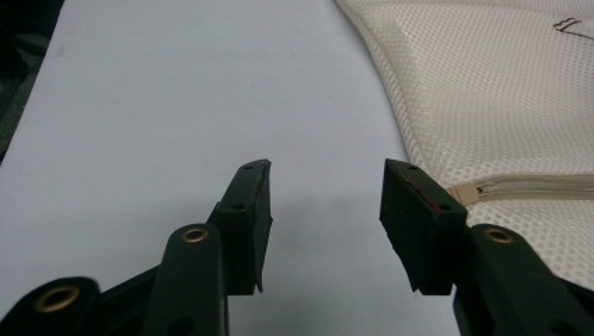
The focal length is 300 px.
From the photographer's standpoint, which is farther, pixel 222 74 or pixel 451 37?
pixel 451 37

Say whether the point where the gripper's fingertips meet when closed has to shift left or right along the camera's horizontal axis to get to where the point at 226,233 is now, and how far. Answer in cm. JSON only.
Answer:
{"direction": "left", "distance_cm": 2.7}

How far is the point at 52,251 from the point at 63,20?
0.593ft

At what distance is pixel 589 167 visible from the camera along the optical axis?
0.580 ft

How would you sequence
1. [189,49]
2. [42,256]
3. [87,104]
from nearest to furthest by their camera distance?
[42,256], [87,104], [189,49]

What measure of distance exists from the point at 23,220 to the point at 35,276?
2.8 cm

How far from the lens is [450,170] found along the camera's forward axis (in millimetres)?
175

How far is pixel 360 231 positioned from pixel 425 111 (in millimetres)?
102

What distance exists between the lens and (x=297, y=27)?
0.246m

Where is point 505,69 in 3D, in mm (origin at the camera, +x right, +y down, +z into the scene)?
(164, -77, 236)

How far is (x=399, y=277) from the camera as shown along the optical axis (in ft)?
0.445

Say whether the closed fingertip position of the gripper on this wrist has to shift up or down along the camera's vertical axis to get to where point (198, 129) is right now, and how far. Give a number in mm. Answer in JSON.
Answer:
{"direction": "up", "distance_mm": 28}

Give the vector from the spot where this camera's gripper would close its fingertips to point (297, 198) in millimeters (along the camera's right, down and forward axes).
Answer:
(-10, 9, 41)

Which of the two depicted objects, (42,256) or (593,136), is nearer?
(42,256)

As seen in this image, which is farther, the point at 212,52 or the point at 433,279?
the point at 212,52

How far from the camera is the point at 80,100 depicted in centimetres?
17.5

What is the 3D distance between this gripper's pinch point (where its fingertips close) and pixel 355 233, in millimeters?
45

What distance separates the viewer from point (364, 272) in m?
0.135

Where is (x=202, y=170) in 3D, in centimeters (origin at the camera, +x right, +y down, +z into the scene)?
(-4.8, 0.1, 15.6)

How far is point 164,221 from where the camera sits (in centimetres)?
13.8

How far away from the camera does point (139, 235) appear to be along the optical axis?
0.437ft

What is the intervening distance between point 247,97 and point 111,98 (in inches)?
3.13

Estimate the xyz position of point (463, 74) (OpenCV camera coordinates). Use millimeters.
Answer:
(129, -72, 233)

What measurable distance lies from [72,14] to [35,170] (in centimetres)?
14.3

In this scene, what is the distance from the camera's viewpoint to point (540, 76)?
0.234 m

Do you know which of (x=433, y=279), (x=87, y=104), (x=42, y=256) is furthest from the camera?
(x=87, y=104)

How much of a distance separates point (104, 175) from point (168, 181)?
0.103 feet
